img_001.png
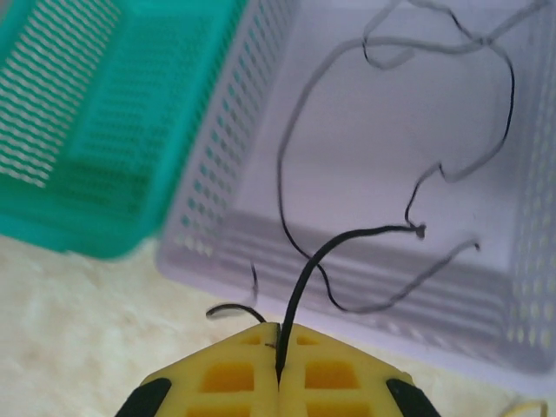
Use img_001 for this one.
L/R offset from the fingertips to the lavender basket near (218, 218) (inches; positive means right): -2
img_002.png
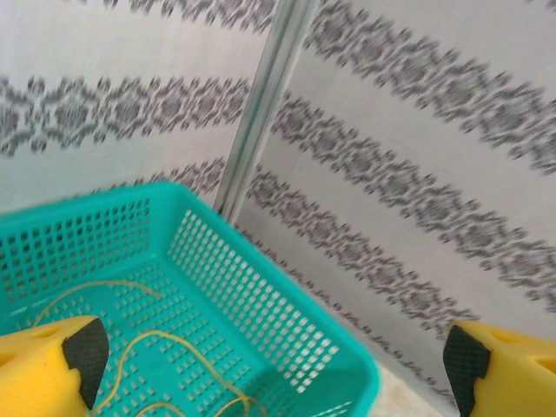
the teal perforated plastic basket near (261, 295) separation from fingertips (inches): 12
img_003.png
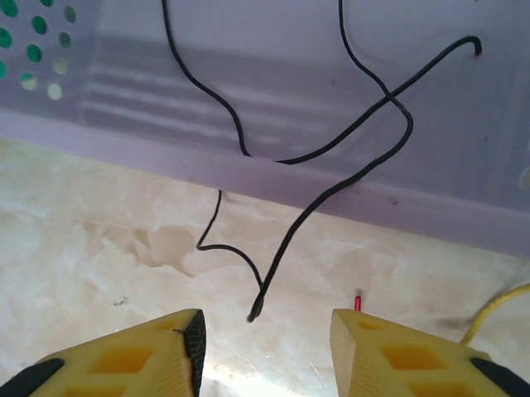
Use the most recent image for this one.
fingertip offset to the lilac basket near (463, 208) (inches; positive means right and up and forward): [2, 1, 0]
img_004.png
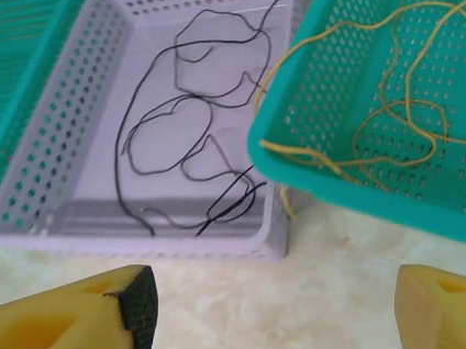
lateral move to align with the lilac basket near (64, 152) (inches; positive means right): -8
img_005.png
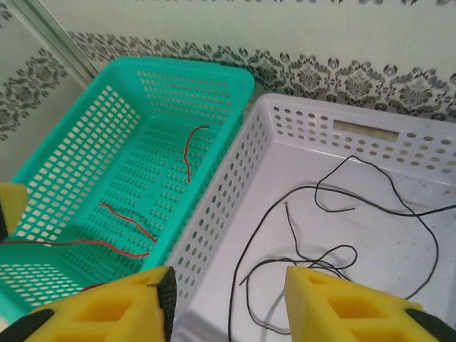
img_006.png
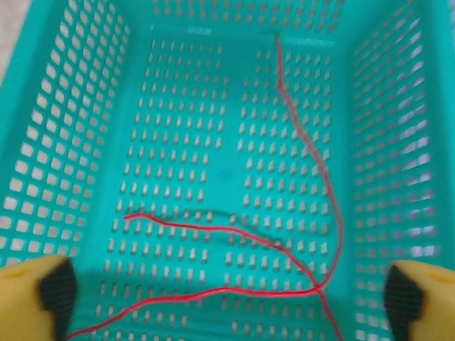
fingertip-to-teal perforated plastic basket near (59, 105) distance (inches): 7
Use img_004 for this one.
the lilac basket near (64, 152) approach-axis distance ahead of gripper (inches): 13
